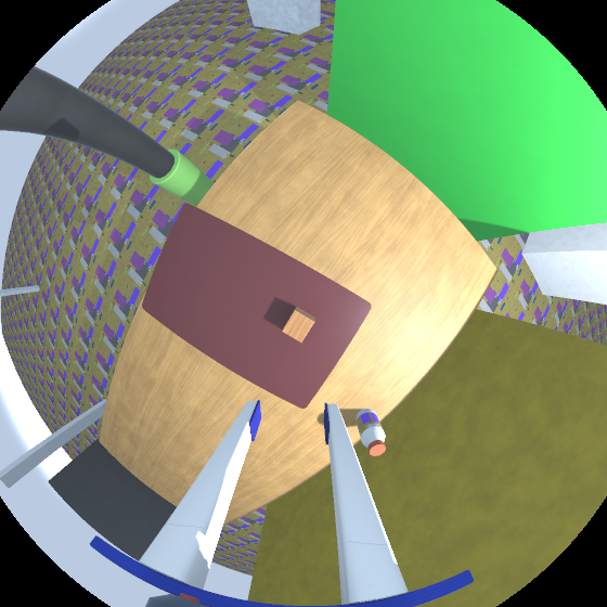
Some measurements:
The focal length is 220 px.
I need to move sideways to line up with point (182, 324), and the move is 25 cm left.
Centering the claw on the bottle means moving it 13 cm right and 19 cm down.
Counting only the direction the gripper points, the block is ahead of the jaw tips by 23 cm.
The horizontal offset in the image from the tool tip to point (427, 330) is 25 cm right.
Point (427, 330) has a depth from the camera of 40 cm.
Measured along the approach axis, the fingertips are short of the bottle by 19 cm.
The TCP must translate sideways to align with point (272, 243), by 6 cm left.
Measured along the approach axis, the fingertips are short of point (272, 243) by 27 cm.
